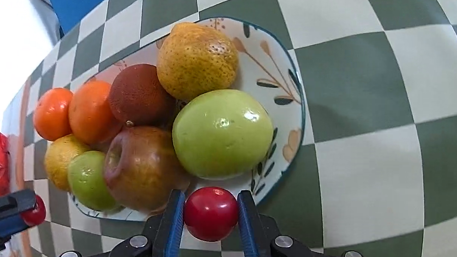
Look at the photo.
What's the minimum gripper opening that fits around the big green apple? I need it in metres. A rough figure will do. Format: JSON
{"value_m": 0.06}

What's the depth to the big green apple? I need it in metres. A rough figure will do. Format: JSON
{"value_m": 0.12}

